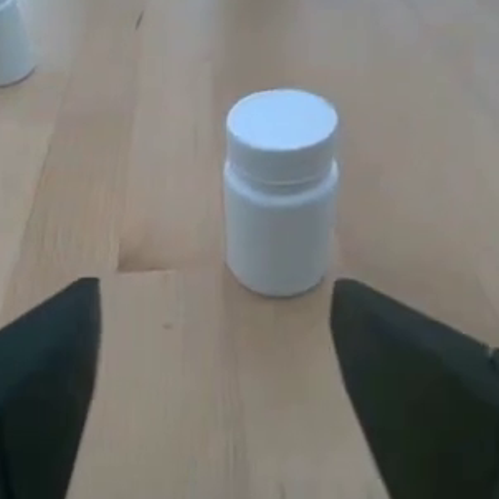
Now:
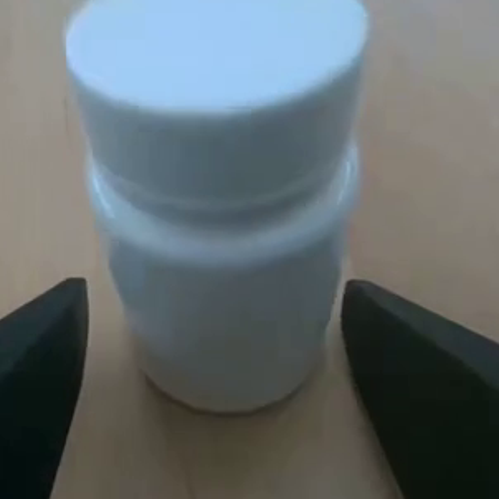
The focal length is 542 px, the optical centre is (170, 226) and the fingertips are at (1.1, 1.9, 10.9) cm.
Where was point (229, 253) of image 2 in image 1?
[278, 202]
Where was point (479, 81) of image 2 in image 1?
[448, 144]
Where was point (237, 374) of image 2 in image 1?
[270, 271]
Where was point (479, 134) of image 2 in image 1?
[434, 176]
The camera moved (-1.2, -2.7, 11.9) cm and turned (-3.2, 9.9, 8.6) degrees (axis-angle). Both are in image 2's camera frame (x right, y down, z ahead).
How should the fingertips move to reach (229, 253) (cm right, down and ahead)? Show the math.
In image 1: (278, 202)
Lens distortion: small
Without the rotation = (278, 202) rotated by (3.2, -9.9, -8.6) degrees = (177, 164)
Disparity in y = 164 - 253 = -89 px
Pixels from centre = 164 - 226 = -62 px
Depth = (focal length · move down - pixels from centre · move ahead) / disparity = (542 · (-2.7) - (-62) · 11.9) / (-89) = (-1463.4 - (-737.8)) / (-89) = -725.6 / (-89) = 8.2 cm
Right of the camera = (x - centre x) · depth / focal length = (229 - 170) · 8.2 / 542 = 0.9 cm
Down from the camera = (y - centre y) · depth / focal length = (253 - 226) · 8.2 / 542 = 0.4 cm
Offset = (right, down, depth) - fingertips = (0.9, 0.4, 8.2) - (1.1, 1.9, 10.9) = (-0.2, -1.5, -2.7) cm
If I closed now, would that point be between the fingertips? no
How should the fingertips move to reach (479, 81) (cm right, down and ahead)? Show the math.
In image 1: (448, 144)
Lens distortion: small
Without the rotation = (448, 144) rotated by (3.2, -9.9, -8.6) degrees = (325, 88)
Disparity in x = 325 - 479 = -154 px
Pixels from centre = 325 - 170 = 155 px
Depth = (focal length · move right - pixels from centre · move ahead) / disparity = (542 · (-1.2) - 155 · 11.9) / (-154) = (-650.4 - 1844.5) / (-154) = -2494.9 / (-154) = 16.2 cm
Right of the camera = (x - centre x) · depth / focal length = (479 - 170) · 16.2 / 542 = 9.2 cm
Down from the camera = (y - centre y) · depth / focal length = (81 - 226) · 16.2 / 542 = -4.3 cm
Offset = (right, down, depth) - fingertips = (9.2, -4.3, 16.2) - (1.1, 1.9, 10.9) = (8.1, -6.2, 5.3) cm
If I closed now, would that point be between the fingertips? no
